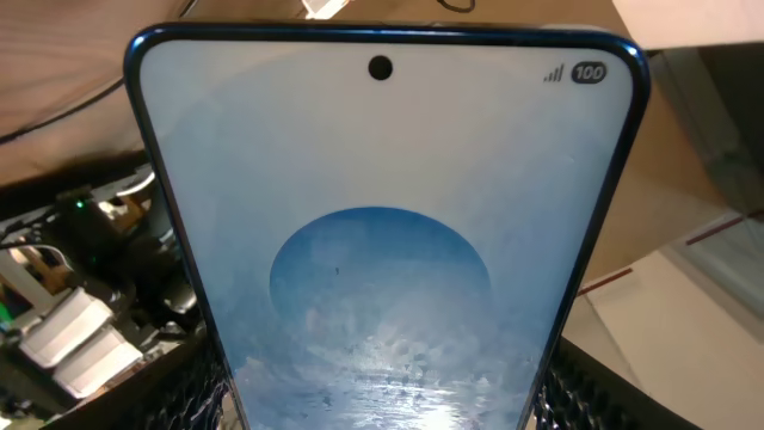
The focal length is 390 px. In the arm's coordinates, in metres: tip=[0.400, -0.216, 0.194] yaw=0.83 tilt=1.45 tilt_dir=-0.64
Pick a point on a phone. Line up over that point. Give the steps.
Phone: pixel (382, 240)
Going straight down, the gripper lands at: (381, 352)
Offset right in the picture ~ 0.022 m
Offset up in the picture ~ 0.013 m
Picture right, in the arm's axes = (cos(yaw), sin(yaw)) = (cos(0.83), sin(0.83)) = (0.675, 0.738)
Picture up, in the arm's axes = (-sin(yaw), cos(yaw)) = (-0.738, 0.675)
Move = offset right * picture right + offset up * picture up = 0.022 * (0.675, 0.738) + 0.013 * (-0.738, 0.675) = (0.005, 0.025) m
Target = tip + move = (0.400, -0.216) + (0.005, 0.025) = (0.405, -0.191) m
Length of the move = sqrt(0.005**2 + 0.025**2) = 0.025 m
Lined up before the move (within 0.02 m)? 0.025 >= 0.02, so no
